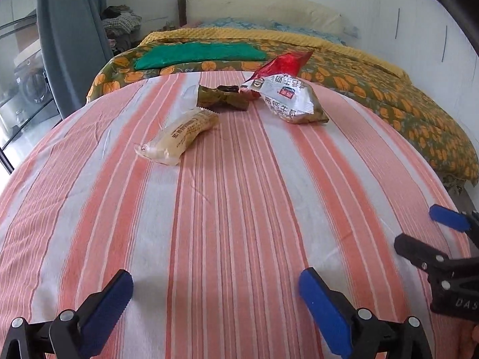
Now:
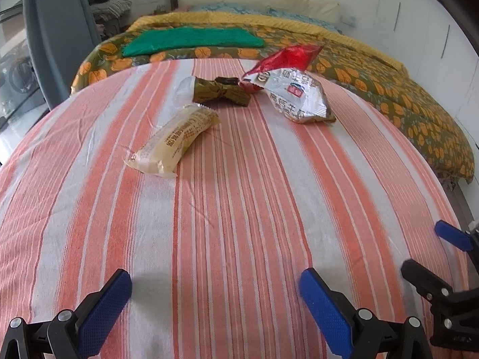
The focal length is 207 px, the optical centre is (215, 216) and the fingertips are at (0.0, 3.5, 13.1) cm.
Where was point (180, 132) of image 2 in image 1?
[183, 127]
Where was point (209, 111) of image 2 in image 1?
[211, 112]
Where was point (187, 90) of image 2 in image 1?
[192, 96]
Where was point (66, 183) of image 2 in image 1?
[83, 172]
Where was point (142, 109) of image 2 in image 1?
[153, 113]
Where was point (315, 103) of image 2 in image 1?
[304, 102]
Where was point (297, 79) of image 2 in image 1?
[288, 83]
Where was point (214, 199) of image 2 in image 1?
[212, 182]
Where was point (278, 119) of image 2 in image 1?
[273, 120]
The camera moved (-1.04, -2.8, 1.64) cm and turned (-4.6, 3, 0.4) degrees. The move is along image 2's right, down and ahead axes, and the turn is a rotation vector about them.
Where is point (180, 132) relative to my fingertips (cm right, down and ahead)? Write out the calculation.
In image 1: (183, 127)
Lens distortion: too large to triangulate
Estimated depth ≈ 14.1 cm
Right of the camera ≈ -2.6 cm
Down from the camera ≈ -6.1 cm
From the fingertips = (right, down, depth) - fingertips = (-2.6, -6.1, 14.1) - (0.0, 3.5, 13.1) = (-2.6, -9.6, 1.0) cm
Between the fingers? no
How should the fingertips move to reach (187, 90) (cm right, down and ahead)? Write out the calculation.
In image 1: (192, 96)
Lens distortion: too large to triangulate
Estimated depth ≈ 17.5 cm
Right of the camera ≈ -2.8 cm
Down from the camera ≈ -12.4 cm
From the fingertips = (right, down, depth) - fingertips = (-2.8, -12.4, 17.5) - (0.0, 3.5, 13.1) = (-2.8, -15.9, 4.4) cm
Between the fingers? no
